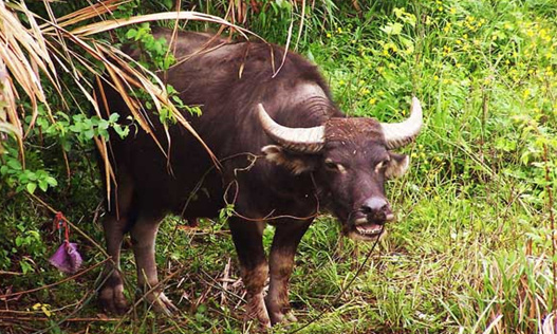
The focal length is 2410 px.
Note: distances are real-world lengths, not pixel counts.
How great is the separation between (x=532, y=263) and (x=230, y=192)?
1.98m

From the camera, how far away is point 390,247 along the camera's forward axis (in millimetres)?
13356

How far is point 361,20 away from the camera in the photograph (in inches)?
648

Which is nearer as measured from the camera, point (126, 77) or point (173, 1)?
point (126, 77)

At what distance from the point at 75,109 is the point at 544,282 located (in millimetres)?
3207

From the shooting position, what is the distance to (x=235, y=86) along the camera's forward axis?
12.1m

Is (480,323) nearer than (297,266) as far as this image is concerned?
Yes

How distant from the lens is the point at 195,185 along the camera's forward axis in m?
12.3

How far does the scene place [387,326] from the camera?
11.9m

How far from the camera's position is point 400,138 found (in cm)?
1139

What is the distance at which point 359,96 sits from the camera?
14665 mm

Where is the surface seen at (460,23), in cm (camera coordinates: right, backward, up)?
(121, -1608, 95)

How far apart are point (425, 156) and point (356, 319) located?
240 centimetres

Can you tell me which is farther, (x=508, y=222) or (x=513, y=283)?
(x=508, y=222)

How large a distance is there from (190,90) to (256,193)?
2.74 ft

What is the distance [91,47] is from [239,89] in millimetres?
1837

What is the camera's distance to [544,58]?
16350mm

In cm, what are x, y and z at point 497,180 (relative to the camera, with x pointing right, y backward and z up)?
(119, -1313, -7)

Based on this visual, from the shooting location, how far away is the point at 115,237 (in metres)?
13.0

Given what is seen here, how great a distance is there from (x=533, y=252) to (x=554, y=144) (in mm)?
564

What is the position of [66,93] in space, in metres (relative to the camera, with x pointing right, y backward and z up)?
(-1.09, -12.35, 0.38)
